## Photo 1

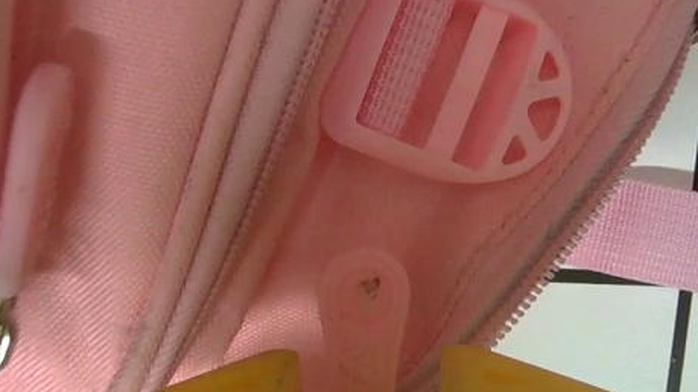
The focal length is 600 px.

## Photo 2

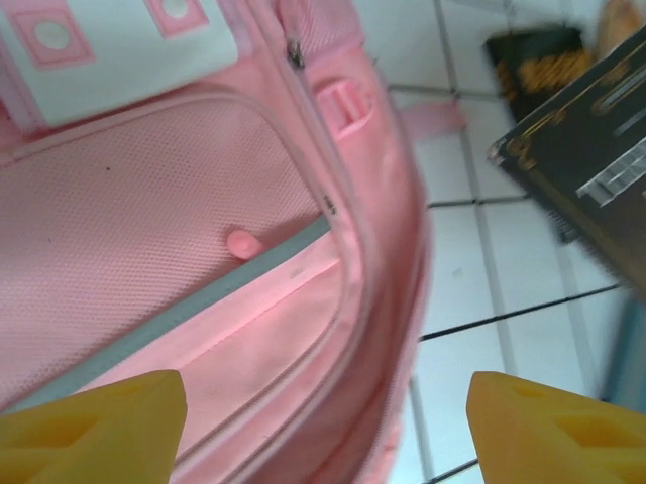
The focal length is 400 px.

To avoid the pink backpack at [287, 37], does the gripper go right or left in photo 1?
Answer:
right
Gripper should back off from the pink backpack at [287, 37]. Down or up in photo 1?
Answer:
down
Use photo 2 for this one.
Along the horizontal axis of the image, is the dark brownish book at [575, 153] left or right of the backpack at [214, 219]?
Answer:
right
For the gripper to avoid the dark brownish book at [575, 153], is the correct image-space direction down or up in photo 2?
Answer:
down
